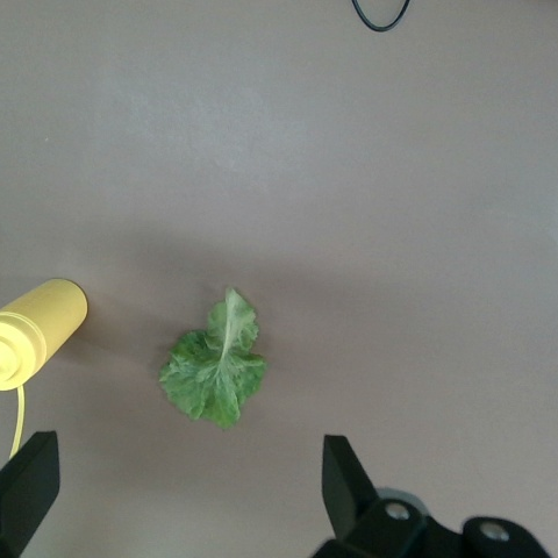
Question: On which side of the gripper does the yellow squeeze bottle appear in the picture, right or left?
Answer: left

Question: Seen from the wrist camera, is moving the green lettuce leaf toward the yellow squeeze bottle a move to the right or to the left?
Answer: left

